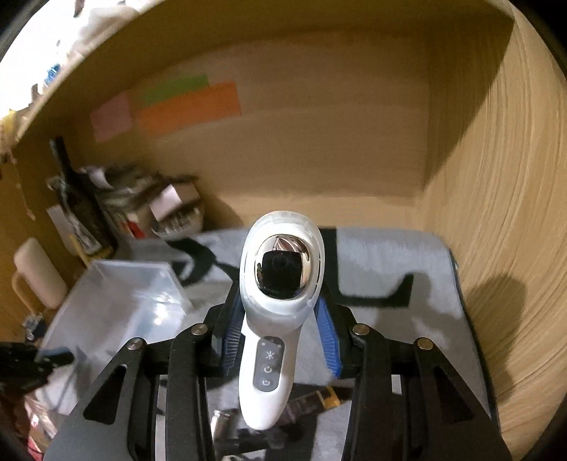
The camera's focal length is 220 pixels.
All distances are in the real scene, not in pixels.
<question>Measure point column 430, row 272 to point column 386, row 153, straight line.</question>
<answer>205 mm</answer>
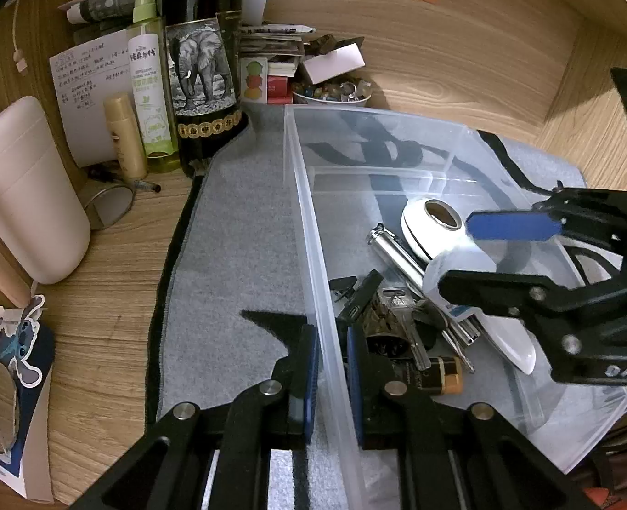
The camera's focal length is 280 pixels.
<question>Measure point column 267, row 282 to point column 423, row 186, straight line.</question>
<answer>176 mm</answer>
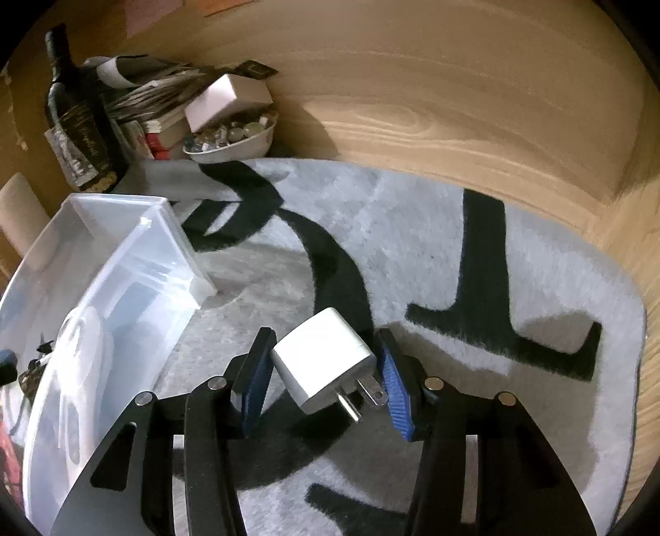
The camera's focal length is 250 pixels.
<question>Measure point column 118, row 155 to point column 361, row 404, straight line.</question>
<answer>347 mm</answer>
